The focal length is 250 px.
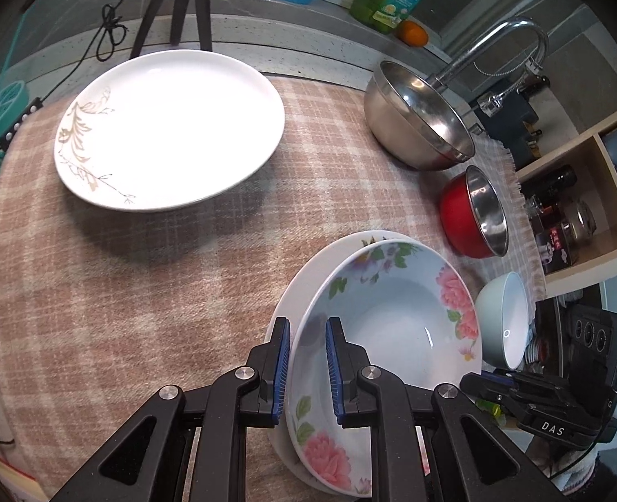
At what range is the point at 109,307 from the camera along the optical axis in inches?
4.40

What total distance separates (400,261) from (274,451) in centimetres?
15.4

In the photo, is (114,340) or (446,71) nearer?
(114,340)

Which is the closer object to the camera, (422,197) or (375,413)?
(375,413)

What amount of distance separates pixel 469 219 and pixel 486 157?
403 millimetres

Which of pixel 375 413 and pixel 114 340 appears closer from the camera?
pixel 375 413

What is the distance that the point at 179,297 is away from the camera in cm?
13.1

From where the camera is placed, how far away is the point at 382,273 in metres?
0.159

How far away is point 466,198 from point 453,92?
0.533m

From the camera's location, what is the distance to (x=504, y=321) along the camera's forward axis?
228mm

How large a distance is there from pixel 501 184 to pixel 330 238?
0.529 m

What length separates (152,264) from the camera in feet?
0.428

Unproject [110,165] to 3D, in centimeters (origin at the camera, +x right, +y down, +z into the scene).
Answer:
(-14.1, -6.3, 13.0)

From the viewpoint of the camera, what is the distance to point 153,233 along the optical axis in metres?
0.135

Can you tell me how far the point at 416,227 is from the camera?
9.33 inches

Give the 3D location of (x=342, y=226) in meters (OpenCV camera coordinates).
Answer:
(0.027, -0.019, 0.197)

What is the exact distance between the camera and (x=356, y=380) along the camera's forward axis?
7.3 cm
